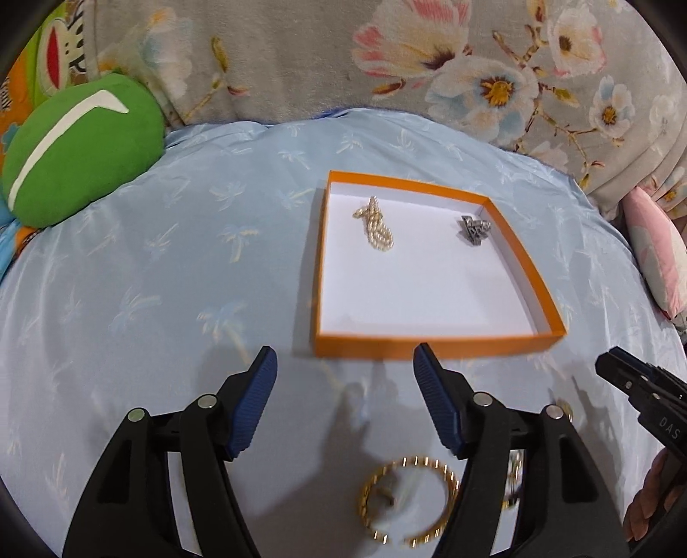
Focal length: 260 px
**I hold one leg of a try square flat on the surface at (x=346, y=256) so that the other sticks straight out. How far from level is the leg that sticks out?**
89°

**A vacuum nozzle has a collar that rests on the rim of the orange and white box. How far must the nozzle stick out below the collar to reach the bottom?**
3 cm

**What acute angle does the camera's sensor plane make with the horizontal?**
42°

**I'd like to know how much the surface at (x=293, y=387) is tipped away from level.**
0°

